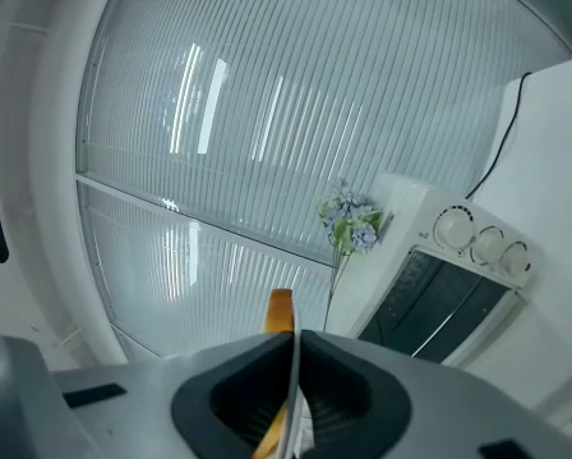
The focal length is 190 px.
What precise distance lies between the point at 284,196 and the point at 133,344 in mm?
1681

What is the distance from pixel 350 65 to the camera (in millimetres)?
375

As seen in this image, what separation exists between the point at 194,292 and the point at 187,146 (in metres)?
0.549

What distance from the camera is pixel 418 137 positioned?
39.6 cm

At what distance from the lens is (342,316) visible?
1.047 feet

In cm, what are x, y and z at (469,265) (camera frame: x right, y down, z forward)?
(24.0, 4.5, 19.1)

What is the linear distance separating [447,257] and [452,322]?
214 millimetres

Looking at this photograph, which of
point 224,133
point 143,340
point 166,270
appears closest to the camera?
point 224,133

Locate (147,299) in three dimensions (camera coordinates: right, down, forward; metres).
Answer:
(-0.728, 0.360, 0.856)

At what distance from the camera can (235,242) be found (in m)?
0.601

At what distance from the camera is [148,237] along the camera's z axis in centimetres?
70.1

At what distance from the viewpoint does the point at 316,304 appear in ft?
1.998

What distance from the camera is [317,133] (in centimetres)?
45.2

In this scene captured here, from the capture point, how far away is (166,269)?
731mm

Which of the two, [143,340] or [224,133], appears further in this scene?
[143,340]

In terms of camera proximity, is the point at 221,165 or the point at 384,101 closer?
the point at 384,101

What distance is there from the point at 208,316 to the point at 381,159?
2.805 ft

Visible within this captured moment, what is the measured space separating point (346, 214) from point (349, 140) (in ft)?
0.792

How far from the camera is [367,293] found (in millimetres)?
256

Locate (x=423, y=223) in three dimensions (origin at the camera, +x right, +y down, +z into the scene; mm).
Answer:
(155, -8, 190)

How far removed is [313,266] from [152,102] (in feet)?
2.488

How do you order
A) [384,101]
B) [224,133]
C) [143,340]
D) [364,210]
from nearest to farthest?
[364,210]
[384,101]
[224,133]
[143,340]
